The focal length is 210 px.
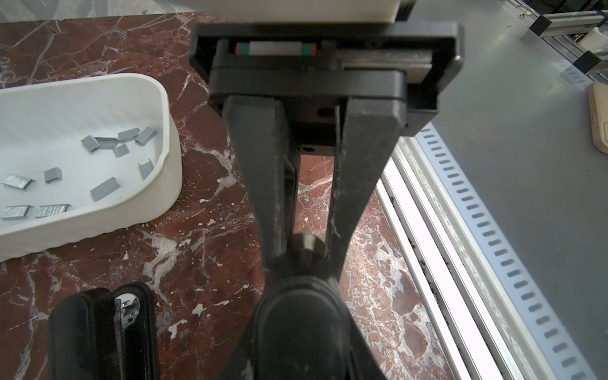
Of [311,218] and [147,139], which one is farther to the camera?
[147,139]

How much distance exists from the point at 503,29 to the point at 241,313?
73.0cm

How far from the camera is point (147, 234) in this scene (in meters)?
0.232

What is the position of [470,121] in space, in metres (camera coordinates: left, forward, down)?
(-0.268, 0.341, -0.101)

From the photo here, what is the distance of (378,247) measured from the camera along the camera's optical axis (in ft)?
0.797

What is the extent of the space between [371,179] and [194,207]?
0.231 meters

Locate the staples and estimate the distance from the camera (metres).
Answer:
(105, 189), 0.243 metres

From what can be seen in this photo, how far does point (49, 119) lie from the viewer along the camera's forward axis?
0.251 meters

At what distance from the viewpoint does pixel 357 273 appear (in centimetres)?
22.9

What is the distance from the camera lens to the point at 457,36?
7.1cm

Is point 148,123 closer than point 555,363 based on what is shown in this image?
No

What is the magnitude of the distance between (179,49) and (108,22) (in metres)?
0.162

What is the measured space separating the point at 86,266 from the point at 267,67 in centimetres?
27.3

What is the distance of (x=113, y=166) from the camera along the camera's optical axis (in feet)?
0.860

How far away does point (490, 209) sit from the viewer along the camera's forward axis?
0.272 metres

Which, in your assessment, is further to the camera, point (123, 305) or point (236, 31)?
point (123, 305)

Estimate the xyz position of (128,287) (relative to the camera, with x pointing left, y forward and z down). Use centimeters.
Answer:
(16.6, 20.3, 8.8)

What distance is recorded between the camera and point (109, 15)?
450 mm
